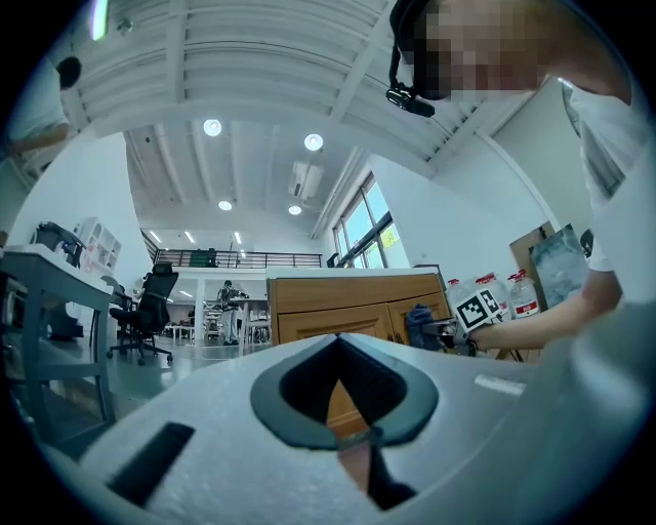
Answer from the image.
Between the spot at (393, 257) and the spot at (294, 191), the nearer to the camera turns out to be the spot at (393, 257).
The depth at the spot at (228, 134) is 3.76 metres.
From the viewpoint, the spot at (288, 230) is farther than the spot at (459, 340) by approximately 7.15 metres.
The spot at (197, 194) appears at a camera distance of 5.60 metres.
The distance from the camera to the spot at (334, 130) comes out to 1.57 metres.
